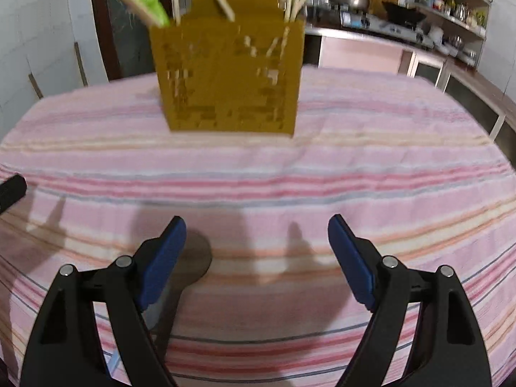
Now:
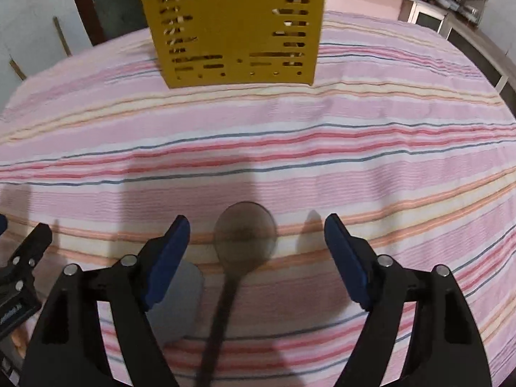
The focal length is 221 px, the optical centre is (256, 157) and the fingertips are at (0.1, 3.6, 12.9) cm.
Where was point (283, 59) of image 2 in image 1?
[266, 115]
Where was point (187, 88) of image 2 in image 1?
[185, 133]
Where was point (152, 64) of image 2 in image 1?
[158, 108]
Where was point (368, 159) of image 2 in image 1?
[331, 202]
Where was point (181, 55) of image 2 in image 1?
[182, 105]
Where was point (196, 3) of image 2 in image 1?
[197, 61]
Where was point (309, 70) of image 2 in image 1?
[289, 124]
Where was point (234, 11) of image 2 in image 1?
[227, 70]
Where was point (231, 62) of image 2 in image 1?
[222, 114]
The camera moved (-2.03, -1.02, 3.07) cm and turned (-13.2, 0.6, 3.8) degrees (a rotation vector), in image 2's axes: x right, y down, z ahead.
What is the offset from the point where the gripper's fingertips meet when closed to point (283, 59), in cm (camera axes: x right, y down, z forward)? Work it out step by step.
In image 1: (266, 115)
Lens distortion: too large to triangulate
Estimated depth ~ 18.7 cm
Right of the camera ~ 2.5 cm
Down from the camera ~ -8.9 cm
From the fingertips = (right, down, depth) - fingertips = (2.5, -8.9, 18.7) - (0.1, 3.6, 12.9) = (2.4, -12.5, 5.8) cm
Between the fingers? no
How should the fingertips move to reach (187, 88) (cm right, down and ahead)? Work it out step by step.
In image 1: (185, 133)
Lens distortion: too large to triangulate
Estimated depth ~ 20.6 cm
Right of the camera ~ -6.8 cm
Down from the camera ~ -6.8 cm
From the fingertips = (right, down, depth) - fingertips = (-6.8, -6.8, 20.6) - (0.1, 3.6, 12.9) = (-6.9, -10.4, 7.7) cm
Between the fingers? no
